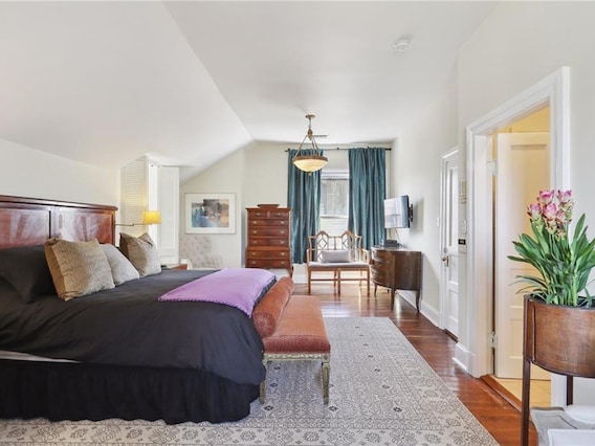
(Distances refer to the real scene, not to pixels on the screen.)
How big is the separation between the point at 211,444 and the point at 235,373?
15.7 inches

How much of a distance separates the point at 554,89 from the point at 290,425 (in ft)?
8.40

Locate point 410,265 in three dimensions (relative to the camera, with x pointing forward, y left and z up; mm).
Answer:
(4657, -1686, -633)

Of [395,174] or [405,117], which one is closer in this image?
[405,117]

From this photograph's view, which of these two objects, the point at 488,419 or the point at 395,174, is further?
the point at 395,174

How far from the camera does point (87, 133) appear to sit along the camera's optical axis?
10.4 ft

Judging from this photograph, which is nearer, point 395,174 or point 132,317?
point 132,317

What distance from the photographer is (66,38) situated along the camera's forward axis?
215 cm

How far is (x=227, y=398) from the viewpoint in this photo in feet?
6.70

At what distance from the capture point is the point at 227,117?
468cm

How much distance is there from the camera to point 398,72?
10.7ft

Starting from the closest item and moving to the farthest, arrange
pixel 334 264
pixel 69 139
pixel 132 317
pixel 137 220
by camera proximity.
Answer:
pixel 132 317
pixel 69 139
pixel 137 220
pixel 334 264

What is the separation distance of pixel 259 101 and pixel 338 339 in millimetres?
3102

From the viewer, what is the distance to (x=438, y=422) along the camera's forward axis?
2.04m

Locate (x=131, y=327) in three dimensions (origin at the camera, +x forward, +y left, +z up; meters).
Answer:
(2.02, 1.05, -0.66)

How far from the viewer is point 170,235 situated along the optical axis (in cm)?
524

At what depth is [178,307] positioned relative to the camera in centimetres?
206

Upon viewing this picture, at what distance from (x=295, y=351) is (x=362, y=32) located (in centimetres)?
254

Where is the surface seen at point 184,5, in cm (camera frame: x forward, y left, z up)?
(228, 81, 157)

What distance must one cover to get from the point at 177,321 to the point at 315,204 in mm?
4790

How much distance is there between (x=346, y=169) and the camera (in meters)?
6.62

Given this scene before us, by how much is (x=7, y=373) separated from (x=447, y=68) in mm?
4441

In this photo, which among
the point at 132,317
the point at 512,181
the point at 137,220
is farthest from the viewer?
the point at 137,220
